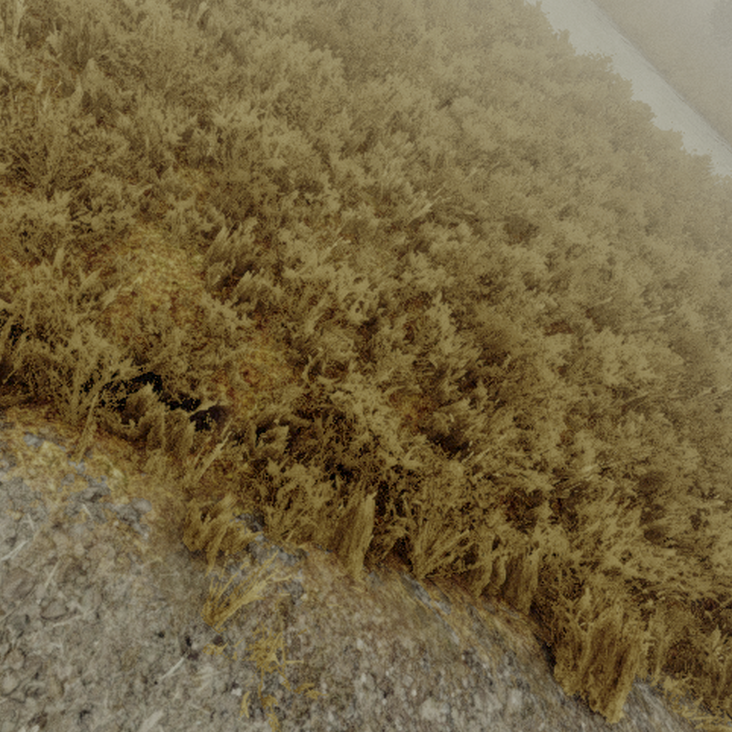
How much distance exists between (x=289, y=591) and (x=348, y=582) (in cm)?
39

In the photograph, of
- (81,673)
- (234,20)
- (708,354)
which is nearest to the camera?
(81,673)

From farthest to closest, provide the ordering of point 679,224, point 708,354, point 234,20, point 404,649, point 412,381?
point 679,224, point 708,354, point 234,20, point 412,381, point 404,649

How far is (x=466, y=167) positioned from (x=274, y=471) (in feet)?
16.8

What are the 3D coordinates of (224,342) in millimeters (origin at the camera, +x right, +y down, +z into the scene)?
(-969, -167, 3223)

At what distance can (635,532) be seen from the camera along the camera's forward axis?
409 centimetres

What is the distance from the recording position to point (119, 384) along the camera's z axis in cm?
298

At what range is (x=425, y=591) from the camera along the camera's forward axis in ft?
10.4

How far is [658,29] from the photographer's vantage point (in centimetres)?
2092

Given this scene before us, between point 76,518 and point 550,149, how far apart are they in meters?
8.20

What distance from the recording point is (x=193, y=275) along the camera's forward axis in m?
3.59

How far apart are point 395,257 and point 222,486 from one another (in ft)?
9.58

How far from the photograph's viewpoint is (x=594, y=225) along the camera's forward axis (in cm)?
717

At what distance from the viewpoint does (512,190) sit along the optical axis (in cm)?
584

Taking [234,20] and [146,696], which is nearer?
[146,696]

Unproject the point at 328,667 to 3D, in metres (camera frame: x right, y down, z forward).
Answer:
(-0.19, 1.42, 2.43)

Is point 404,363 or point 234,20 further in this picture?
point 234,20

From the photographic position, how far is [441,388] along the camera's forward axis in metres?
4.24

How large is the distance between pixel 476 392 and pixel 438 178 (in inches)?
100

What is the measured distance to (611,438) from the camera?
198 inches

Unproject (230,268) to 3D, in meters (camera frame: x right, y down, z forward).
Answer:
(-1.05, -0.76, 3.63)

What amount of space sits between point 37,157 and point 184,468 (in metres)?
2.23
